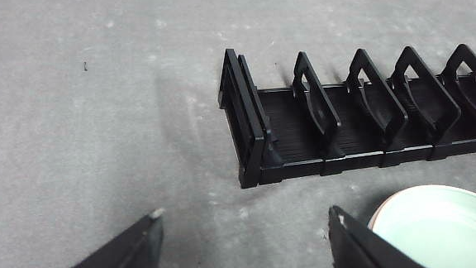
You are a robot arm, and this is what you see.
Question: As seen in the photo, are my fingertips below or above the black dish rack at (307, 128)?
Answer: In the photo, the fingertips are below the black dish rack at (307, 128).

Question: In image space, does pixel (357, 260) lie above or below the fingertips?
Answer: In the shot, pixel (357, 260) is below the fingertips.

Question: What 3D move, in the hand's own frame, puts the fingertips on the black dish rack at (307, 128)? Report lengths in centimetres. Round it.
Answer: The fingertips will meet the black dish rack at (307, 128) after a gripper-frame move of 7 centimetres right, 7 centimetres down and 29 centimetres forward.

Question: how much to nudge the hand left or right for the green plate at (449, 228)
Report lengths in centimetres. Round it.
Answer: To be in line with the green plate at (449, 228), the fingertips should slide 20 centimetres right.

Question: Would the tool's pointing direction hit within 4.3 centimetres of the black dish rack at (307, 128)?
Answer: no

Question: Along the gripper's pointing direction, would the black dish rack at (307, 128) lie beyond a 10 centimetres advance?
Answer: yes

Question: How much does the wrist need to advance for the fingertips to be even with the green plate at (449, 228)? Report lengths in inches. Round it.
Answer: The green plate at (449, 228) lies ahead of the gripper tips, along the gripper axis, by 8 inches.

